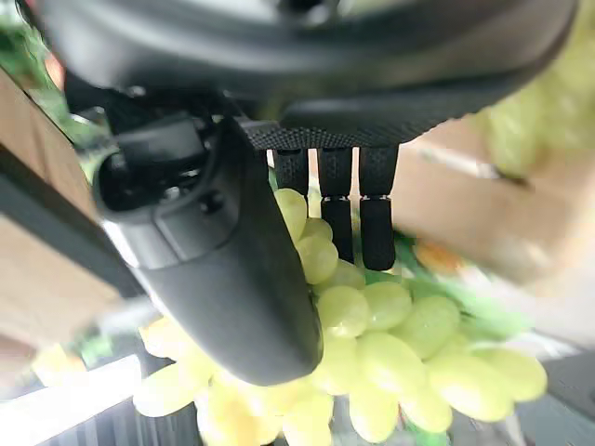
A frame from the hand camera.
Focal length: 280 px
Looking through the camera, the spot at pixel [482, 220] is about 15.5 cm away.
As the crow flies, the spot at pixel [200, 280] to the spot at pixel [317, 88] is 4.0 cm.
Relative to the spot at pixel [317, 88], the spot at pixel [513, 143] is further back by 10.7 cm.
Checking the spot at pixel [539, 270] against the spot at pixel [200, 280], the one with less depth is the spot at pixel [200, 280].
